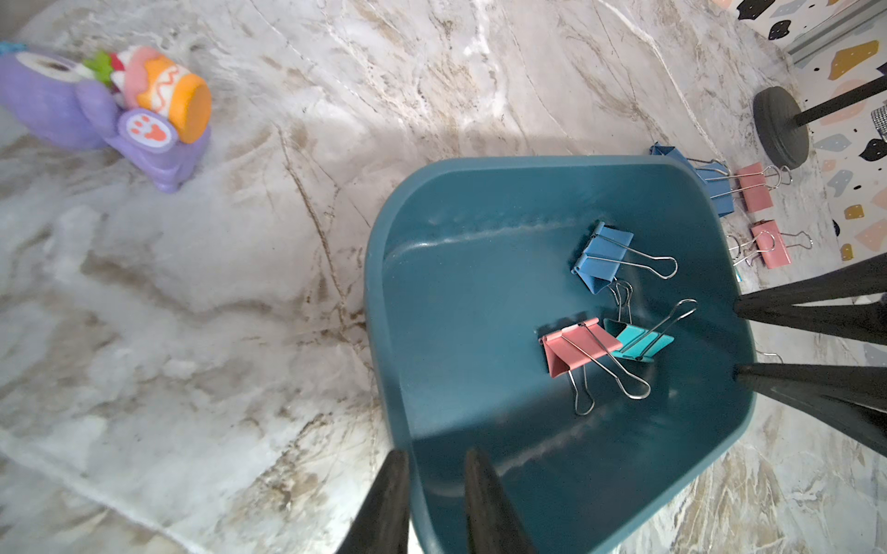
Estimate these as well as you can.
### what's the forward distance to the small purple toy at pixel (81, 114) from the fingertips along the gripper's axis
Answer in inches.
Estimated 2.3 in.

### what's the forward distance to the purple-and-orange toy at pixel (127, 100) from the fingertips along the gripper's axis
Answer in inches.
Estimated 2.5 in.

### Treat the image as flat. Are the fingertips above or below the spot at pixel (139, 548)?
The fingertips appear above the spot at pixel (139, 548) in the image.

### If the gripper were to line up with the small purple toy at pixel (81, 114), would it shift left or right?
Left, that's it.

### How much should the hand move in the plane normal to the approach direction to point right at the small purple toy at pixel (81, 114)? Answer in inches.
The gripper should go 4.8 in left and 3.5 in up.

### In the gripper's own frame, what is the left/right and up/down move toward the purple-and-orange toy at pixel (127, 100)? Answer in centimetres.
You'd move 11.0 cm left and 9.3 cm up.

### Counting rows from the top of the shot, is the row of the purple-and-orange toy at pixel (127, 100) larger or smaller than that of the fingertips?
The row number is smaller for the purple-and-orange toy at pixel (127, 100).

